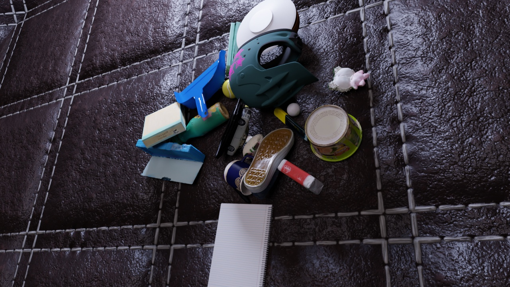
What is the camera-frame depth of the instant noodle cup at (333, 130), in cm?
97.9
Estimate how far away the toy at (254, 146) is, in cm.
111.0
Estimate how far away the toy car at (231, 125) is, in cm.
110.7
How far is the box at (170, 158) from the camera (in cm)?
122.6
